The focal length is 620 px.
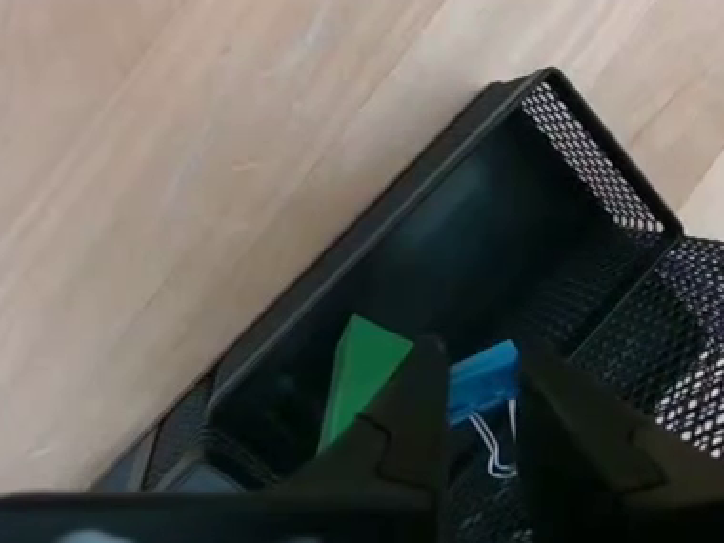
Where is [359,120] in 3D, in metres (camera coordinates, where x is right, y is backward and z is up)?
(0.000, -0.156, 0.038)

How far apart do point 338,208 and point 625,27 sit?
9.5 cm

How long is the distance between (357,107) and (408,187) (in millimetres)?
24

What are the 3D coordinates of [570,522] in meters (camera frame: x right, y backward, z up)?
(0.025, -0.072, -0.030)

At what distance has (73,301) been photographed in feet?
0.495

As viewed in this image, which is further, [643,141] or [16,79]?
[643,141]

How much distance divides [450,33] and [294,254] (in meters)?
0.069

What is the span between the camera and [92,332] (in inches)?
6.01

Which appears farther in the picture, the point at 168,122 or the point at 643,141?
the point at 643,141

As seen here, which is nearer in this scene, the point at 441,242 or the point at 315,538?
the point at 315,538

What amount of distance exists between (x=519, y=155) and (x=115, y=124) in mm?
100

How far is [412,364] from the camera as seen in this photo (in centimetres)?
9.3

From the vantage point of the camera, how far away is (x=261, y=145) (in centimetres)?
15.2

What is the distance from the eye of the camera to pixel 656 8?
16.5 centimetres

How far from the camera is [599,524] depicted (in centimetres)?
6.3

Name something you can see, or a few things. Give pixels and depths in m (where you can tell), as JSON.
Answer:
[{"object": "organizer", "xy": [570, 275], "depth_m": 0.169}, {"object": "blue clip", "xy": [484, 382]}]

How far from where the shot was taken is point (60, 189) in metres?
0.146

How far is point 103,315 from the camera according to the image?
6.00 inches
